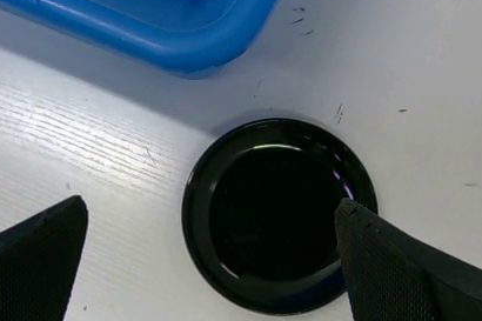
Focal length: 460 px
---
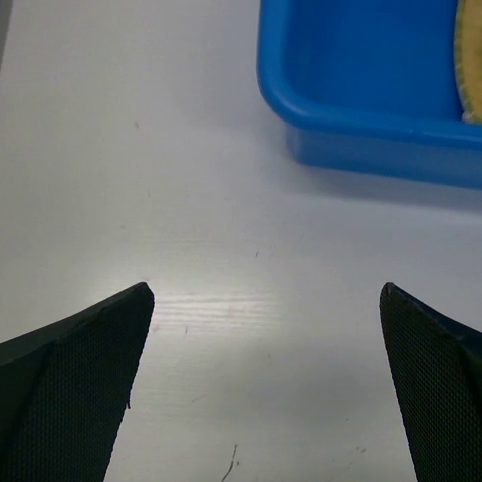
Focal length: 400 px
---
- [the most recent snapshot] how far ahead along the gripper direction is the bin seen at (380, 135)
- ~16.3cm
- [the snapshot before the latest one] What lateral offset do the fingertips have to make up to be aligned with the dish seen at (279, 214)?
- right by 4.5cm
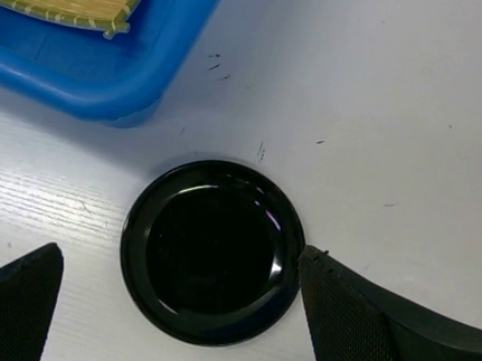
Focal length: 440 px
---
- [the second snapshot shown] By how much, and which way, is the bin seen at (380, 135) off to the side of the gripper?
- right by 7.8cm
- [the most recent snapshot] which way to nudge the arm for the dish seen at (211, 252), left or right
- right
